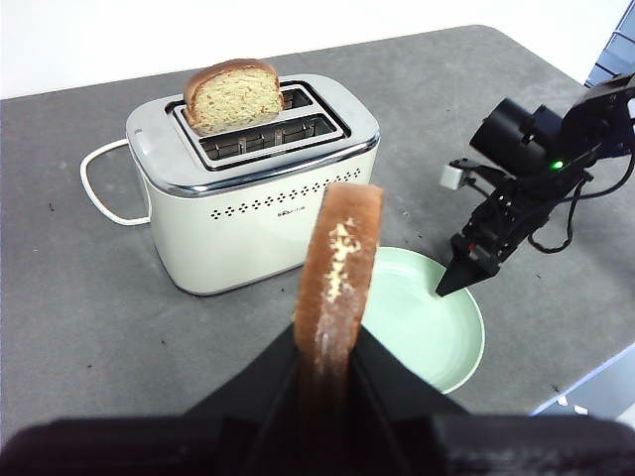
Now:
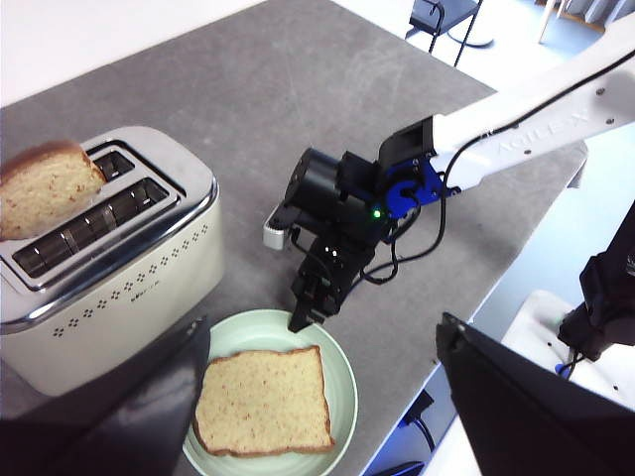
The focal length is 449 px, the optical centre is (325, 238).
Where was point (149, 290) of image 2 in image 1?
[295, 212]
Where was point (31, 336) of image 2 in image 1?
[193, 207]
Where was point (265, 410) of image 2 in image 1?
hidden
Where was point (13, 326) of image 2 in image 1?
[182, 191]
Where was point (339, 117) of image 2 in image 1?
hidden
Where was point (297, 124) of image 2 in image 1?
[453, 133]
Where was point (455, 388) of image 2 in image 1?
on the gripper
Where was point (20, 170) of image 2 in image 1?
[226, 71]
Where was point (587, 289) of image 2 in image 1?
out of view
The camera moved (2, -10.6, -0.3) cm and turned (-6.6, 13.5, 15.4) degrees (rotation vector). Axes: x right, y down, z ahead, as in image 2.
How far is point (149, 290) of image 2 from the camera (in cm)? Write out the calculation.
Same point in image 1: (295, 212)
Lens distortion: small
Without the rotation = (295, 212) rotated by (6.6, -13.5, -15.4) degrees = (172, 182)
Disparity in y = 182 - 290 = -108 px
Pixels from centre = 182 - 238 = -56 px
Depth = (focal length · move down - pixels from centre · move ahead) / disparity = (449 · (-10.6) - (-56) · (-0.3)) / (-108) = (-4759.4 - 16.8) / (-108) = -4776.2 / (-108) = 44.2 cm
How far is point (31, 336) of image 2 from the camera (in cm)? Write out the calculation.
Same point in image 1: (193, 207)
Lens distortion: small
Without the rotation = (193, 207) rotated by (6.6, -13.5, -15.4) degrees = (54, 205)
Disparity in y = 205 - 336 = -131 px
Pixels from centre = 205 - 238 = -33 px
Depth = (focal length · move down - pixels from centre · move ahead) / disparity = (449 · (-10.6) - (-33) · (-0.3)) / (-131) = (-4759.4 - 9.9) / (-131) = -4769.3 / (-131) = 36.4 cm
